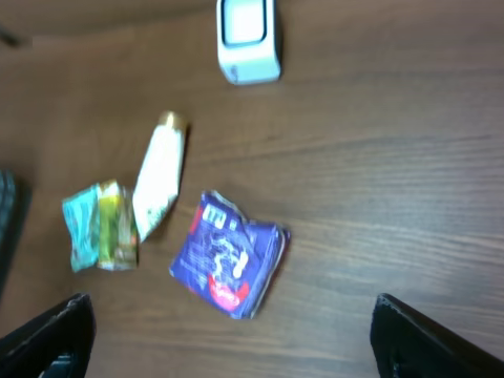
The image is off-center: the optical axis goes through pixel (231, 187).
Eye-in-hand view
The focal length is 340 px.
Compute the position of the purple packet relative to the camera in inches. Axis convention: x right, y down, z forward. (-0.2, 3.7, 16.7)
Report x, y, z in inches for the barcode label, relative to the camera, with axes x right, y down, z forward. (-0.8, 1.5, 17.8)
